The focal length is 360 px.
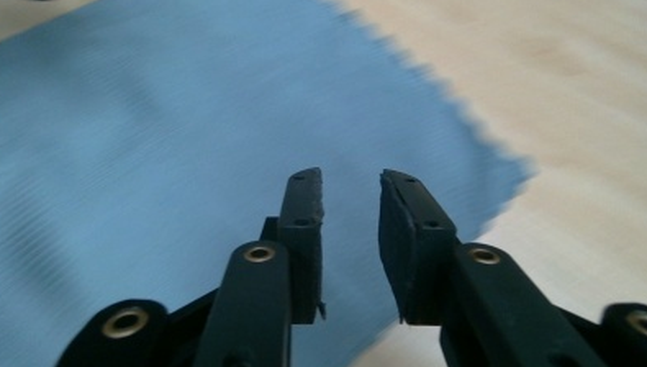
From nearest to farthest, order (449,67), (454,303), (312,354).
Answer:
(454,303)
(312,354)
(449,67)

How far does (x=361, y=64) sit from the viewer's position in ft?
0.644

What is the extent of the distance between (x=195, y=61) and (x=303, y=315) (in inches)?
6.47

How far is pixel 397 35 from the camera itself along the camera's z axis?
20.8 centimetres

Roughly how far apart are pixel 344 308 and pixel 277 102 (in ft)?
0.347

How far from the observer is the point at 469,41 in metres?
0.207

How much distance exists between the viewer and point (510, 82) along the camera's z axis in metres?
0.194

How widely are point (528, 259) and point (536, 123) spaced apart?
2.92 inches

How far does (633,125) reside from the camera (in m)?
0.182

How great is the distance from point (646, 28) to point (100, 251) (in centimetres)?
31.9

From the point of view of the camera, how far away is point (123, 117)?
0.176 meters

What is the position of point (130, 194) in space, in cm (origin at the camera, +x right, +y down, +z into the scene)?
(-8.6, 0.5, 15.7)

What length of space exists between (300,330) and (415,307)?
7.2cm

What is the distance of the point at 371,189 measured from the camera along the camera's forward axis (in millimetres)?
162

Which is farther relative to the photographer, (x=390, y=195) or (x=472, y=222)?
(x=472, y=222)

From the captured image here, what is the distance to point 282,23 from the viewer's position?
210 mm

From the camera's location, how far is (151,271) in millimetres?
141

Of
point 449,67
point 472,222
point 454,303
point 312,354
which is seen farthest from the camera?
point 449,67

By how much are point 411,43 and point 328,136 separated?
3.20 inches

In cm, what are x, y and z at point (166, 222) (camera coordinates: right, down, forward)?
(-6.7, 1.6, 15.1)

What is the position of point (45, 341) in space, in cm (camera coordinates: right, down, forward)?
(-10.2, 5.8, 12.9)

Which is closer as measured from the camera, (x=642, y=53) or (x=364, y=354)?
(x=364, y=354)

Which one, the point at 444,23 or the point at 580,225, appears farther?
the point at 444,23
